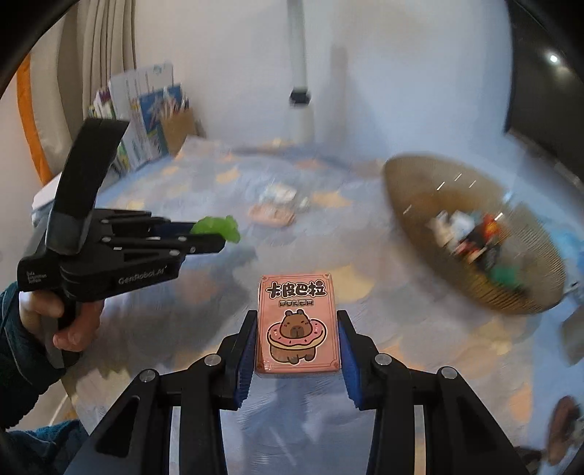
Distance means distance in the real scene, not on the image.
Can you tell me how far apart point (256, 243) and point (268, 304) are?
140 mm

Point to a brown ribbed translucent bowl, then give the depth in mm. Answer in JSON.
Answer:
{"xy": [471, 234], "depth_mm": 214}

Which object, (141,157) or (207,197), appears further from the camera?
(141,157)

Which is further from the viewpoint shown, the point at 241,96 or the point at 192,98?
the point at 192,98

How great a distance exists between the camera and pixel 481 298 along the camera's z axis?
0.13m

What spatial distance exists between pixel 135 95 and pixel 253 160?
0.44m

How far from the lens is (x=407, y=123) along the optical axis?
0.33 meters

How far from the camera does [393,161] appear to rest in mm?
238

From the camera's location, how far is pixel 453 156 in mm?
315

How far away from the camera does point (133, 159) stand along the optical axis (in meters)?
0.47

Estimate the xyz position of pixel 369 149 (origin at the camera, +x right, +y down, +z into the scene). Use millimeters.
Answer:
(152, -214, 396)

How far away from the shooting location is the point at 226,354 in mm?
79

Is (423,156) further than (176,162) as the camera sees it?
No

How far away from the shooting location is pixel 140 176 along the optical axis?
0.44m

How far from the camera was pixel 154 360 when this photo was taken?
0.476ft

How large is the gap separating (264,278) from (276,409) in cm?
9.0

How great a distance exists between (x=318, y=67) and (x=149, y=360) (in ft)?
1.69

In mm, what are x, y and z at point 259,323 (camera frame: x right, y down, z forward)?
(-17, 33, 106)
